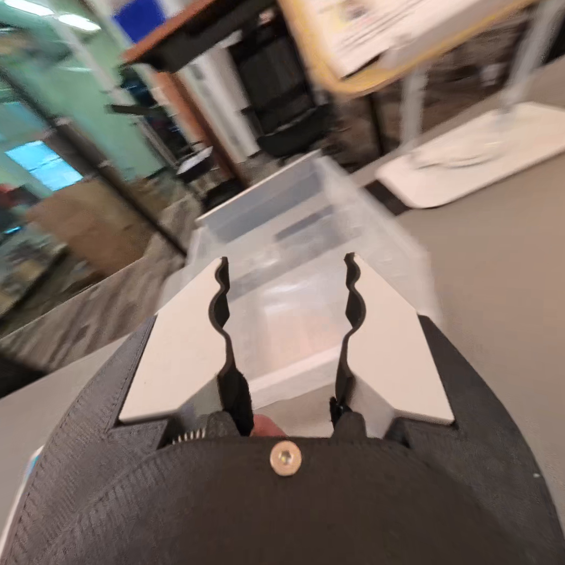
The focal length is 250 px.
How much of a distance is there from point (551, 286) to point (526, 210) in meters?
0.103

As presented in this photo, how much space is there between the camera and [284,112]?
1.868 metres

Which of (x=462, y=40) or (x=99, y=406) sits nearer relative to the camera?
(x=99, y=406)

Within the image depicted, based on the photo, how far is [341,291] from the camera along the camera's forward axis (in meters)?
0.306

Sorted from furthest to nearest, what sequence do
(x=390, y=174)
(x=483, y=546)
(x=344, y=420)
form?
(x=390, y=174) > (x=344, y=420) > (x=483, y=546)

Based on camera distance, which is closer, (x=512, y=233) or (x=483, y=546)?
(x=483, y=546)

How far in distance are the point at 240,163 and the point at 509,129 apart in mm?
3874

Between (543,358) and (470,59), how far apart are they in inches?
143.56

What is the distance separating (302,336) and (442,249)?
18.6 cm

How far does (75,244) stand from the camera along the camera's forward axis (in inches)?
110.99

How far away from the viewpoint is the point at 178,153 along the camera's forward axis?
377.5cm

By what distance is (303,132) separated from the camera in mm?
1646

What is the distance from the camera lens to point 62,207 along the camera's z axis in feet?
8.363

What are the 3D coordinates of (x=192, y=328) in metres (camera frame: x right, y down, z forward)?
(-0.030, 0.015, 0.085)

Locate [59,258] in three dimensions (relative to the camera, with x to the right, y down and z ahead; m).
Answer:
(-3.972, -0.422, 4.608)

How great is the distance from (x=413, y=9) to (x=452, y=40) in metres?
0.049

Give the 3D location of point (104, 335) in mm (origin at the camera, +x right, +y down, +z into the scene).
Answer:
(-1544, 464, 2227)

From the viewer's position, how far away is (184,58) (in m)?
1.161

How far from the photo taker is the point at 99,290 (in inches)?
118.12

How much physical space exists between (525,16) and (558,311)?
430.2cm

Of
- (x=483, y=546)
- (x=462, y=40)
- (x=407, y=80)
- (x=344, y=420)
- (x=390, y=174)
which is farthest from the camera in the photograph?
(x=390, y=174)

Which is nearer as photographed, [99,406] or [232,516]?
[232,516]

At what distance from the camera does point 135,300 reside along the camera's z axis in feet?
7.835
